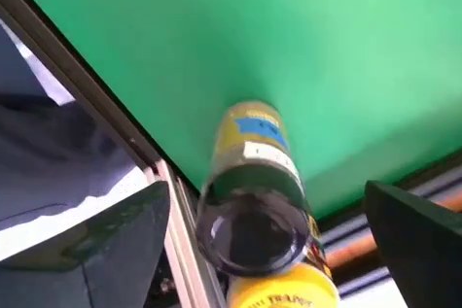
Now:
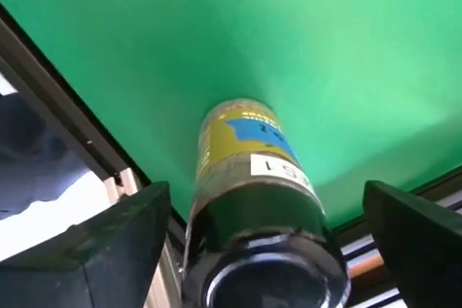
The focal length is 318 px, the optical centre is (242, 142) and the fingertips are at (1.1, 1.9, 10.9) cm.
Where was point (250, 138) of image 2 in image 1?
[248, 129]
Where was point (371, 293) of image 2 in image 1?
[362, 270]
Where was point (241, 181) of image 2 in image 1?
[237, 163]
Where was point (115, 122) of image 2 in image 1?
[149, 121]
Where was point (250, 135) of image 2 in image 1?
[249, 127]
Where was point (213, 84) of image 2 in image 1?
[226, 87]
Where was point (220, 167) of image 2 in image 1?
[225, 155]
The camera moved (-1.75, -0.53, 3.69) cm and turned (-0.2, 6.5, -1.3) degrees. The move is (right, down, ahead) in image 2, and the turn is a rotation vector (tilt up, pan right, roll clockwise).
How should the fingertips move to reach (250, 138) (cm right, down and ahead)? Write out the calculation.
In image 1: (248, 129)
Lens distortion: small
Corrected for the turn = (248, 129) rotated by (0.2, -6.5, 1.3) degrees = (212, 128)
Disparity in x = 212 - 250 = -38 px
Pixels from centre = 212 - 242 = -30 px
Depth = (focal length * move right - pixels from centre * move ahead) / disparity = (318 * (-1.75) - (-30) * 3.69) / (-38) = (-556.5 - (-110.7)) / (-38) = -445.8 / (-38) = 11.7 cm
Right of the camera = (x - centre x) * depth / focal length = (250 - 242) * 11.7 / 318 = 0.3 cm
Down from the camera = (y - centre y) * depth / focal length = (138 - 142) * 11.7 / 318 = -0.1 cm
From the fingertips = (right, down, depth) - fingertips = (0.3, -0.1, 11.7) - (1.1, 1.9, 10.9) = (-0.8, -2.0, 0.8) cm
Would the fingertips close on that exact spot? maybe
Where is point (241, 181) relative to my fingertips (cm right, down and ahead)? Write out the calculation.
In image 1: (237, 163)
Lens distortion: small
Corrected for the turn = (237, 163) rotated by (0.2, -6.5, 1.3) degrees = (200, 162)
Disparity in x = 200 - 241 = -41 px
Pixels from centre = 200 - 242 = -42 px
Depth = (focal length * move right - pixels from centre * move ahead) / disparity = (318 * (-1.75) - (-42) * 3.69) / (-41) = (-556.5 - (-154.98)) / (-41) = -401.52 / (-41) = 9.8 cm
Right of the camera = (x - centre x) * depth / focal length = (241 - 242) * 9.8 / 318 = 0.0 cm
Down from the camera = (y - centre y) * depth / focal length = (181 - 142) * 9.8 / 318 = 1.2 cm
From the fingertips = (right, down, depth) - fingertips = (0.0, 1.2, 9.8) - (1.1, 1.9, 10.9) = (-1.1, -0.7, -1.1) cm
Would the fingertips close on that exact spot? maybe
